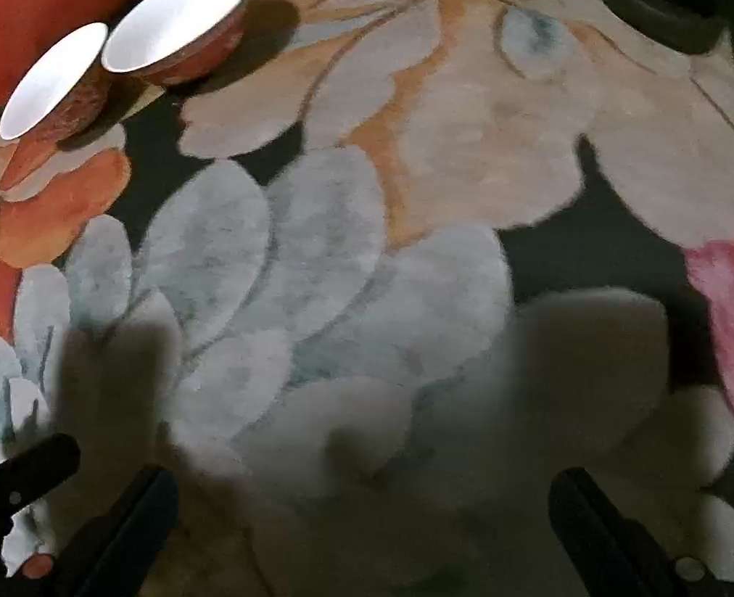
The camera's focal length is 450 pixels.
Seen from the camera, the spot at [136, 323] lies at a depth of 21.3 centimetres.
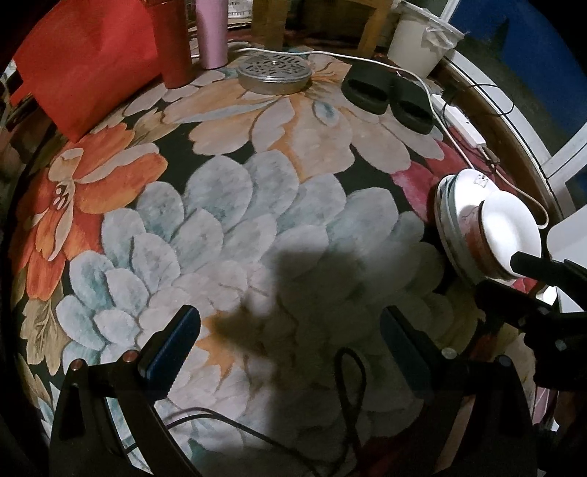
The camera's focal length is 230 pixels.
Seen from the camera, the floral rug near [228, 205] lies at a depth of 24.4 centimetres.
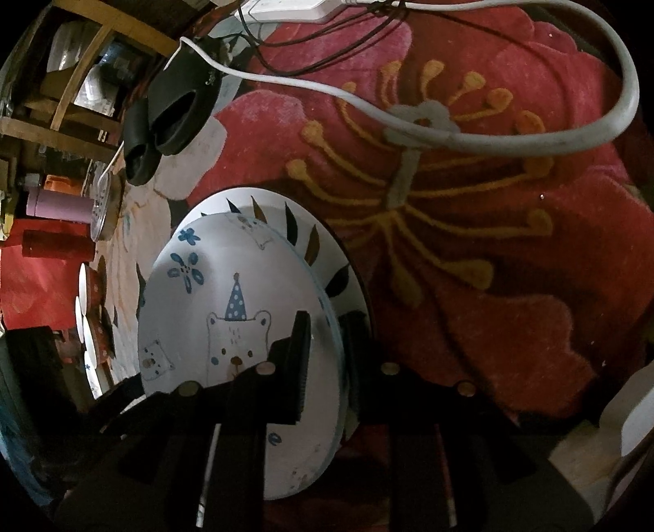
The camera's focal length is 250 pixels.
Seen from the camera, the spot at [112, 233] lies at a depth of 34.8 centimetres.
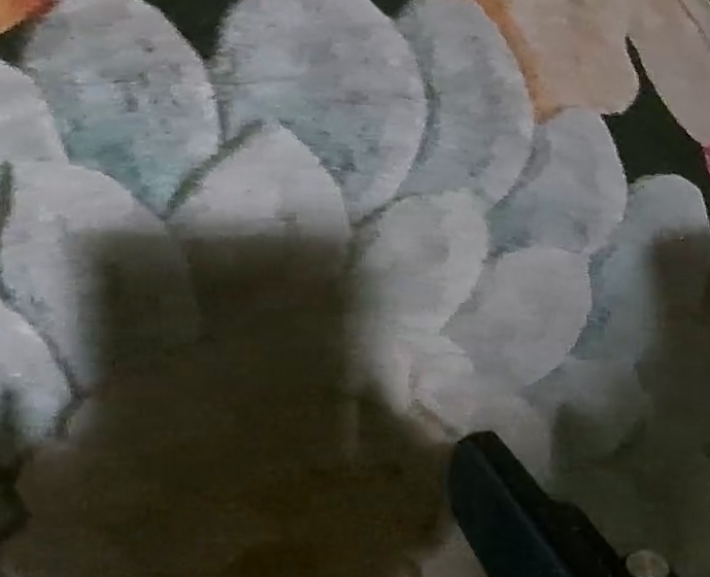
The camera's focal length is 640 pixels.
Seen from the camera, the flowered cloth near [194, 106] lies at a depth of 19.9 centimetres.
